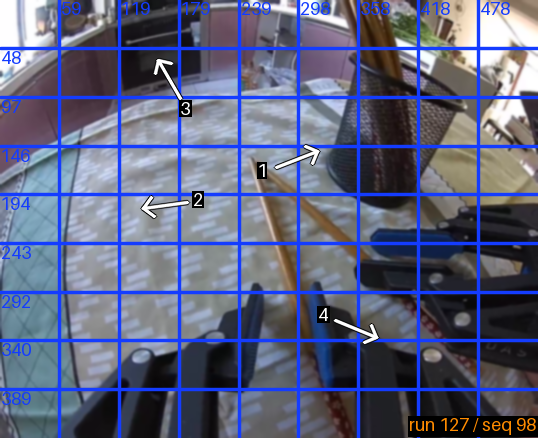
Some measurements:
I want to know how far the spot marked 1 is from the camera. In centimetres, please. 21.4
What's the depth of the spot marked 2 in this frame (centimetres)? 15.9
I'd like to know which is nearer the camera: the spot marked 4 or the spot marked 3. spot marked 4
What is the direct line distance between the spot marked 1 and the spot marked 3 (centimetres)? 224.5
